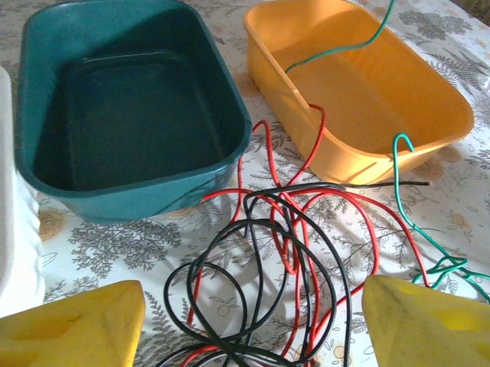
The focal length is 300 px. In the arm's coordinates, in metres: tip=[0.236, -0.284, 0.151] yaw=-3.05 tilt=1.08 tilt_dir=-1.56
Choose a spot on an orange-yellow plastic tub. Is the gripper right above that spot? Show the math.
Orange-yellow plastic tub: pixel (378, 92)
Where the gripper would land: (228, 342)
Error right in the picture ≈ 0.176 m
Error up in the picture ≈ 0.276 m
Picture right, in the arm's axes = (cos(yaw), sin(yaw)) = (cos(-3.05), sin(-3.05)) = (-0.996, -0.091)
Picture up, in the arm's axes = (-sin(yaw), cos(yaw)) = (0.091, -0.996)
Move = error right · picture right + error up · picture up = 0.176 · (-0.996, -0.091) + 0.276 · (0.091, -0.996) = (-0.150, -0.291) m
Goal = tip + move = (0.236, -0.284) + (-0.150, -0.291) = (0.086, -0.575) m
Length of the move = √((-0.150)² + (-0.291)²) = 0.327 m
Lined up (within 0.02 m)? 0.327 ≥ 0.02, so no
